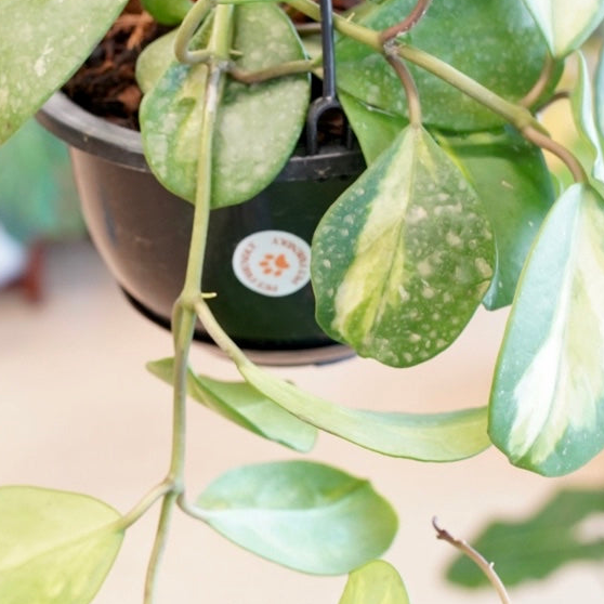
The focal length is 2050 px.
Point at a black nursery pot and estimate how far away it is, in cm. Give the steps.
Position in the image: (234, 237)
Endpoints: (38, 118), (345, 349)
Size in pixels = √((345 − 38)² + (349 − 118)²) = 384 px
True size ≈ 14.8 cm
Distance = focal length × true size / size in pixels = 2050 × 14.8 / 384 = 79.0 cm
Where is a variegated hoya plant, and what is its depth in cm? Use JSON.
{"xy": [384, 258], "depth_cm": 72.9}
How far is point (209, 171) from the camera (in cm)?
74.0
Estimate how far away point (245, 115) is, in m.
0.746
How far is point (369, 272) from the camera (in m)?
0.732
